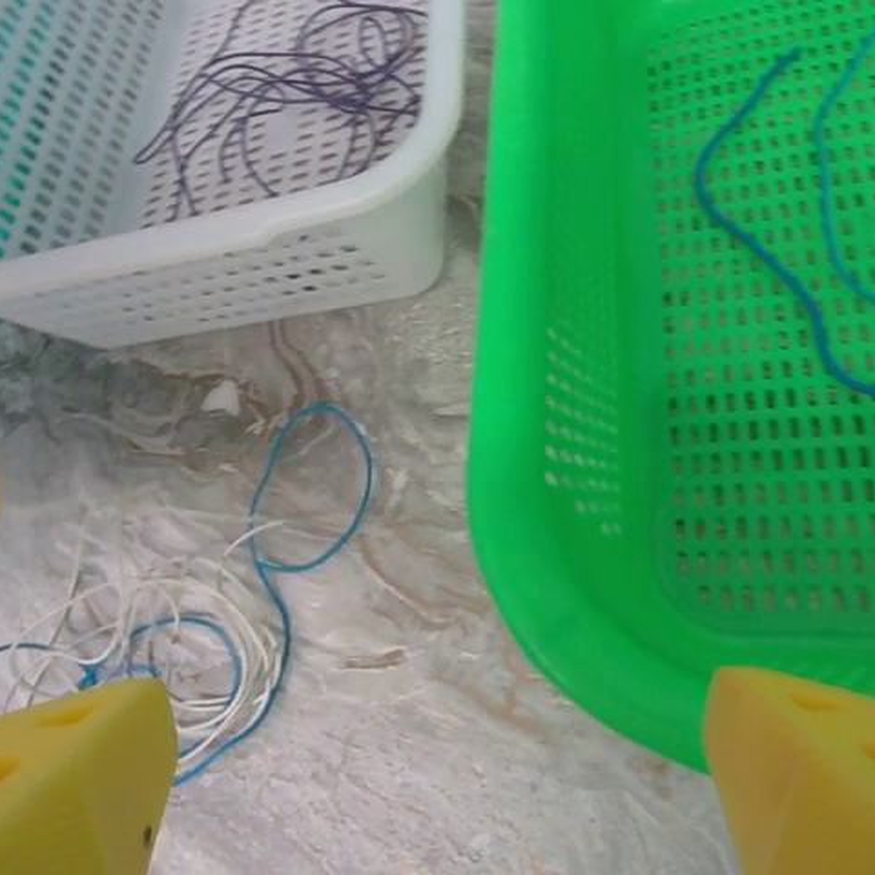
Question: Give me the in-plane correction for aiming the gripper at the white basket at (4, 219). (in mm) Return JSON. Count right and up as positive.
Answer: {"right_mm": -208, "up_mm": 22}

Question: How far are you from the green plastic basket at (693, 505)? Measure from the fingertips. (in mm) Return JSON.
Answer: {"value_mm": 177}

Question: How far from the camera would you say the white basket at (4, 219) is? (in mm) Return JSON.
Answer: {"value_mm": 345}

